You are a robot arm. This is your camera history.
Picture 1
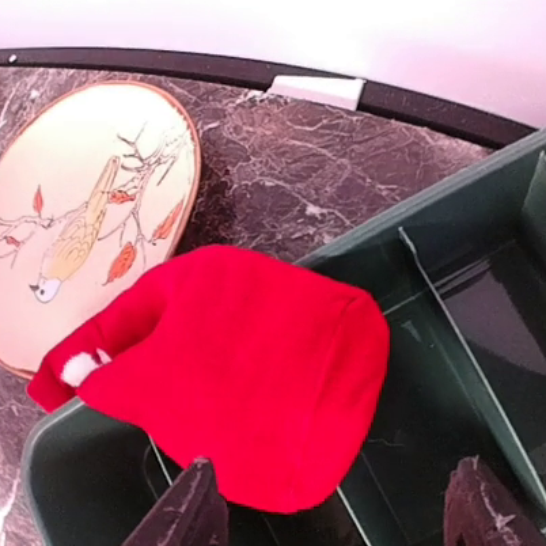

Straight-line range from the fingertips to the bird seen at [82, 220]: 25.7 centimetres.
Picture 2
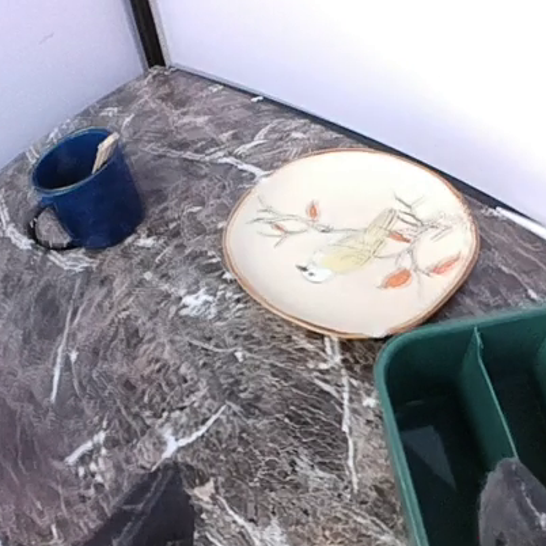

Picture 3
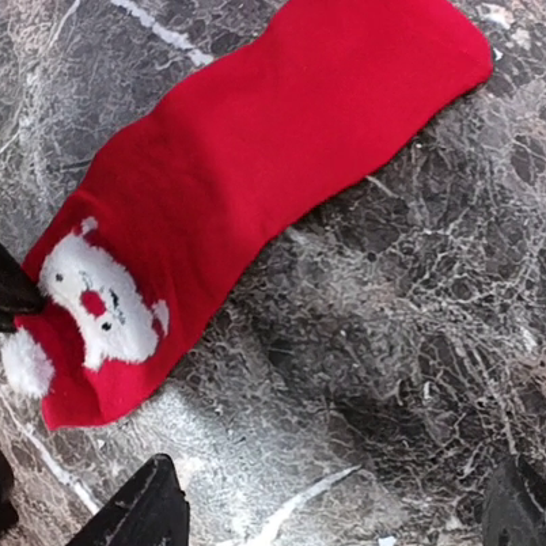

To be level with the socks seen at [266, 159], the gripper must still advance 11.0 centimetres.
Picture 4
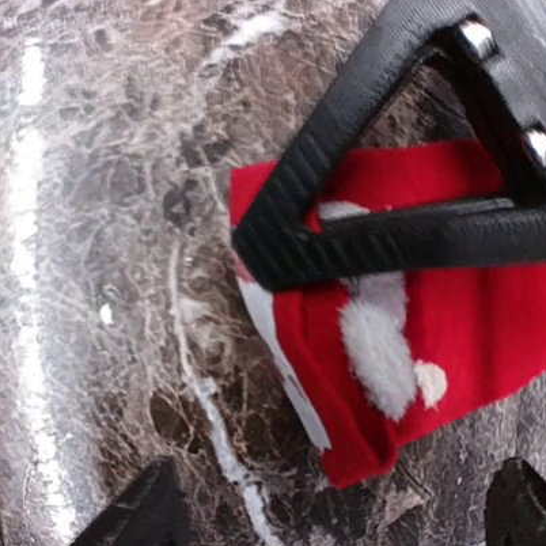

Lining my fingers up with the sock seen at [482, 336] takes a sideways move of 4.3 centimetres right.
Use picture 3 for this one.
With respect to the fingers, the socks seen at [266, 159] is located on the left.
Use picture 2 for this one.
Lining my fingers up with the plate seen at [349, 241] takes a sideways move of 0.8 centimetres right.
